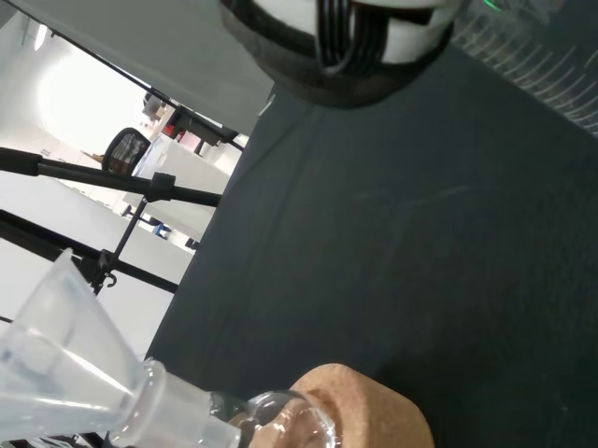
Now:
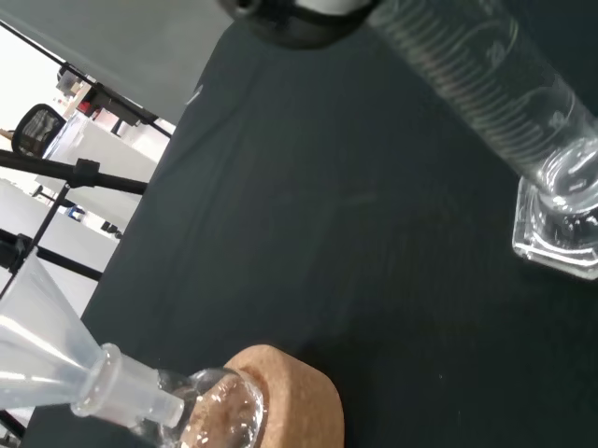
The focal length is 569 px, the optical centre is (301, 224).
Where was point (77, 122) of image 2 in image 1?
[160, 144]
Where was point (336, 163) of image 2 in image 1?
[417, 156]
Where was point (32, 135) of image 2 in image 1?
[120, 158]
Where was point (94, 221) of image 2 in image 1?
[180, 239]
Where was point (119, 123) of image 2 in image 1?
[201, 144]
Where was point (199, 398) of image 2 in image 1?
[258, 427]
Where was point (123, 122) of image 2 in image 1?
[205, 143]
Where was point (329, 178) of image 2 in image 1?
[408, 173]
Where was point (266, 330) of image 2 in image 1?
[340, 346]
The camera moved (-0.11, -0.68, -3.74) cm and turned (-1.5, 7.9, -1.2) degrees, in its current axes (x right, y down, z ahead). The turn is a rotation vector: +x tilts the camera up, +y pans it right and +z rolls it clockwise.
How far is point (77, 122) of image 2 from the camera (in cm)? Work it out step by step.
In image 1: (160, 144)
Lens distortion: small
Corrected for the turn = (160, 144) rotated by (1.5, -7.9, 1.2) degrees = (74, 121)
Shift in x = 74 - 77 = -3 px, too small to triangulate
Depth: about 275.7 cm
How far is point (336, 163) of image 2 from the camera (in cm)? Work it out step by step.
In image 1: (417, 156)
Lens distortion: small
Corrected for the turn = (417, 156) rotated by (1.5, -7.9, 1.2) degrees = (339, 144)
Shift in y = 144 - 163 = -19 px
Pixels from centre = 144 - 224 = -80 px
Depth = (focal length * move down - pixels from centre * move ahead) / shift = (569 * (-0.68) - (-80) * (-3.74)) / (-19) = (-386.92 - 299.2) / (-19) = -686.12 / (-19) = 36.1 cm
